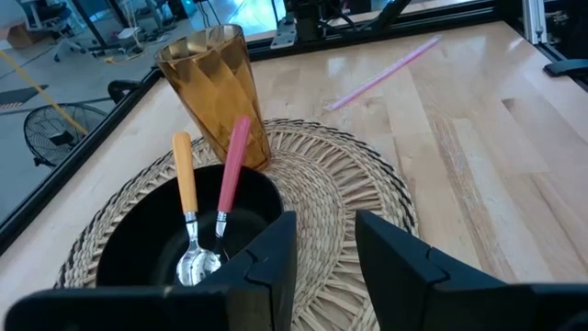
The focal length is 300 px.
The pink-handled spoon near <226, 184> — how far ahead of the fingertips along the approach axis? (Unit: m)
Around 0.163 m forward.
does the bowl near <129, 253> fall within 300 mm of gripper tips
yes
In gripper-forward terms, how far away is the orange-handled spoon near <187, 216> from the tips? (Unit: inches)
Looks like 5.7 in.
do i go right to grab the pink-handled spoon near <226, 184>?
no
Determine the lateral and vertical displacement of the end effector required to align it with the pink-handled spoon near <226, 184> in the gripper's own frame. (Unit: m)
In the tool frame, pointing the fingers straight at the pink-handled spoon near <226, 184> calls for a shift of 0.077 m left and 0.054 m down.
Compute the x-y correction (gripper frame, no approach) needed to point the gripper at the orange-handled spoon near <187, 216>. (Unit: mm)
Move the gripper 110 mm left and 79 mm down.
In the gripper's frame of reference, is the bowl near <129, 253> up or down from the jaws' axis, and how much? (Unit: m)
For the arm to point straight at the bowl near <129, 253>, its up/down shift in gripper coordinates is 0.109 m down.
